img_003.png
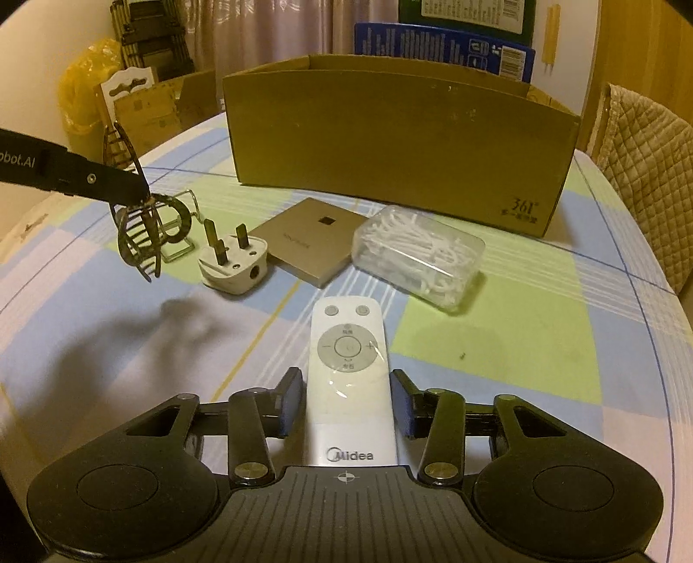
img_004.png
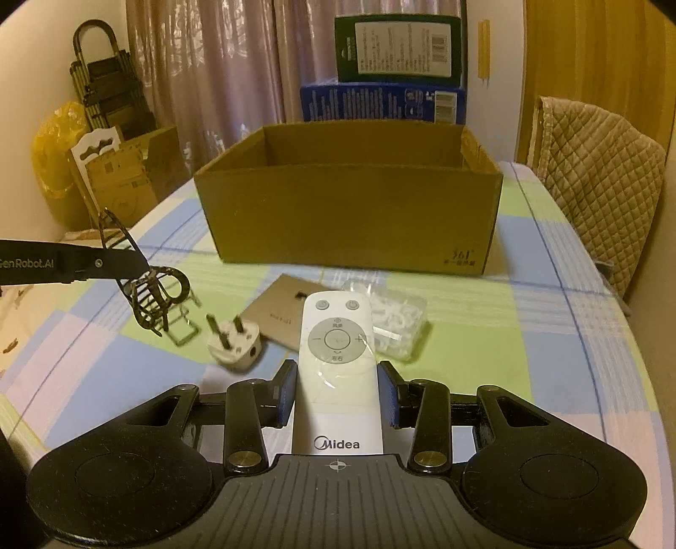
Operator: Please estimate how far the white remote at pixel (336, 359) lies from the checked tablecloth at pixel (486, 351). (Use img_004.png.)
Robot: approximately 190 millimetres
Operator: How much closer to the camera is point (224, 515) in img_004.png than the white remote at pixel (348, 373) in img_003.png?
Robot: 99 millimetres
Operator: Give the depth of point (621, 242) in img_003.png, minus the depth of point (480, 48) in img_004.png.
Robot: -448 millimetres
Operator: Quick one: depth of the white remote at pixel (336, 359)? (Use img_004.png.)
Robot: approximately 142 millimetres
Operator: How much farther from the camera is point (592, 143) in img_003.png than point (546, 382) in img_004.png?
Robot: 249 millimetres
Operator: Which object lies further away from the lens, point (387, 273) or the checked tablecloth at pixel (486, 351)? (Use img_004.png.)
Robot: point (387, 273)
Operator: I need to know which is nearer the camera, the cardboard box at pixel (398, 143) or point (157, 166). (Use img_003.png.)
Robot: the cardboard box at pixel (398, 143)
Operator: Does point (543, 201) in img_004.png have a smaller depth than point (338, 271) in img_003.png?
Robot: no
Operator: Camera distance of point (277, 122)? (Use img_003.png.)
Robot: approximately 275 millimetres
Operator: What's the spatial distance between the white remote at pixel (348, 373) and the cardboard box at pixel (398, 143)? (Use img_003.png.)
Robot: approximately 210 millimetres
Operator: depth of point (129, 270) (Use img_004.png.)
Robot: approximately 156 millimetres
